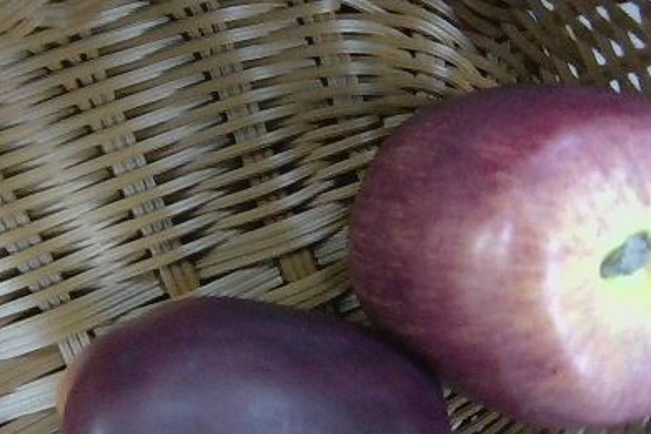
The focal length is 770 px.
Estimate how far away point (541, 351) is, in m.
0.16
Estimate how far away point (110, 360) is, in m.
0.16
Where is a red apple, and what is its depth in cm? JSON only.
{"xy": [555, 241], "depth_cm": 15.3}
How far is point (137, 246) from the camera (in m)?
0.20
